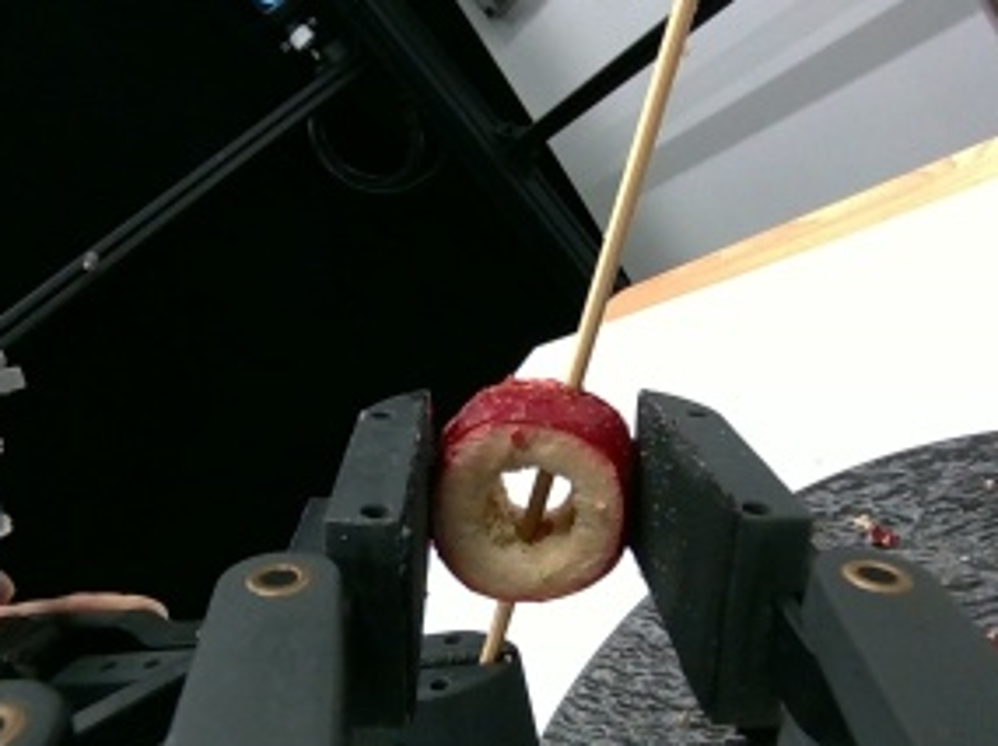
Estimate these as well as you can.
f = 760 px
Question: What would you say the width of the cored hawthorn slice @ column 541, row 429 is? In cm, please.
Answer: 2.4 centimetres

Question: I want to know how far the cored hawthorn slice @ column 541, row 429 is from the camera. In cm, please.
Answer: 9.7 centimetres

